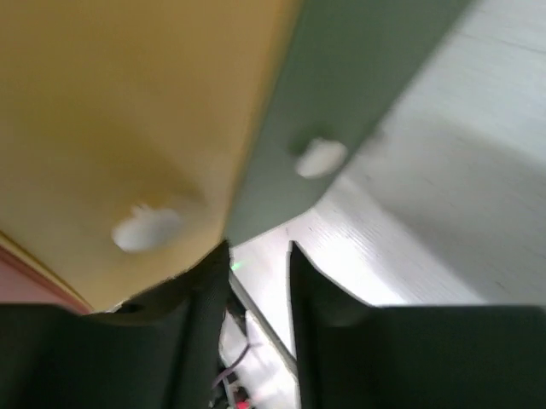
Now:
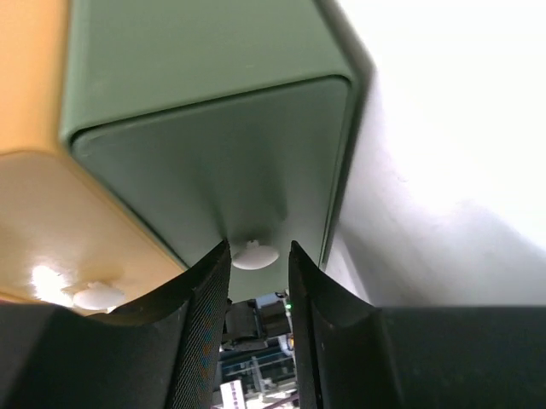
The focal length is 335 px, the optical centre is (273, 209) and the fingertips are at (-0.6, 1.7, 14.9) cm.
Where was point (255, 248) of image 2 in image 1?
[318, 146]
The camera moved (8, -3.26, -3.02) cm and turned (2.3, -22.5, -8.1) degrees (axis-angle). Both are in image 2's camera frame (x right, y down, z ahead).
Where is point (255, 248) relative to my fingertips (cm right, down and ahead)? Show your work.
In image 1: (318, 146)
Lens distortion: small
Without the rotation = (318, 146) rotated by (-2.3, 22.5, 8.1) degrees = (476, 170)
Disparity in x = 476 - 255 = 221 px
Pixels from centre = 476 - 273 = 203 px
Depth = (focal length * move right - pixels from centre * move ahead) / disparity = (335 * 8 - 203 * (-3.02)) / 221 = (2680 - (-613.06)) / 221 = 3293.06 / 221 = 14.9 cm
Right of the camera = (x - centre x) * depth / focal length = (255 - 273) * 14.9 / 335 = -0.8 cm
Down from the camera = (y - centre y) * depth / focal length = (248 - 209) * 14.9 / 335 = 1.7 cm
From the fingertips = (right, down, depth) - fingertips = (-0.8, 1.7, 14.9) - (-0.6, 1.7, 14.9) = (-0.2, 0.0, 0.0) cm
Is that point where the fingertips would close? yes
